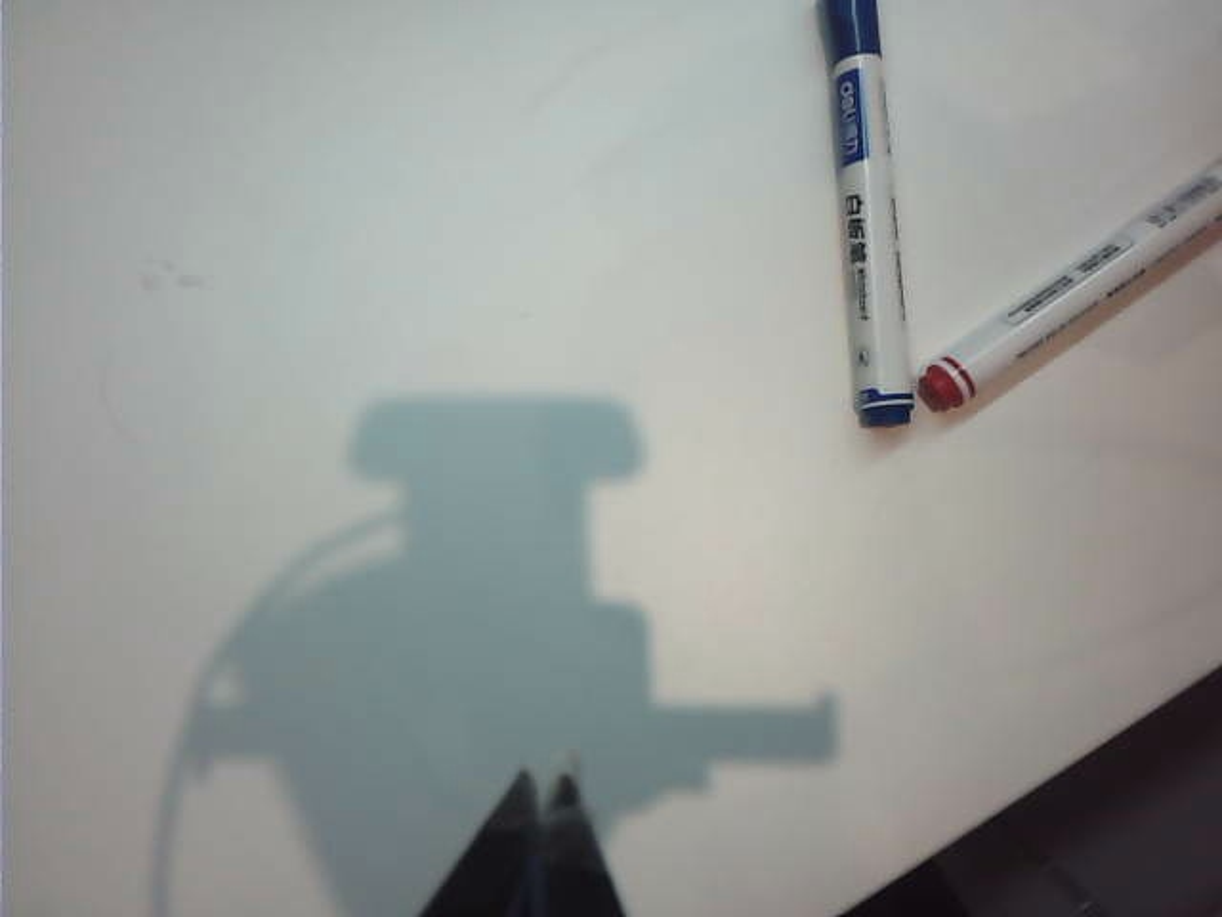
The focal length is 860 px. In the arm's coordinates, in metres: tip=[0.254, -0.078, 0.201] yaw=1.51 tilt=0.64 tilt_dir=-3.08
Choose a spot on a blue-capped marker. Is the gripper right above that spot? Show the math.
Blue-capped marker: pixel (863, 151)
Spot straight below the gripper: (646, 657)
Offset right in the image ~ 0.065 m
Offset up in the image ~ 0.154 m
Image right, in the arm's axes = (cos(yaw), sin(yaw)) = (cos(1.51), sin(1.51)) = (0.061, 0.998)
Image up, in the arm's axes = (-sin(yaw), cos(yaw)) = (-0.998, 0.061)
Move = offset right * image right + offset up * image up = 0.065 * (0.061, 0.998) + 0.154 * (-0.998, 0.061) = (-0.150, 0.074) m
New position = tip + move = (0.254, -0.078) + (-0.150, 0.074) = (0.104, -0.004) m
Distance to move = sqrt((-0.150)**2 + 0.074**2) = 0.167 m
Lined up (within 0.02 m)? 0.167 >= 0.02, so no
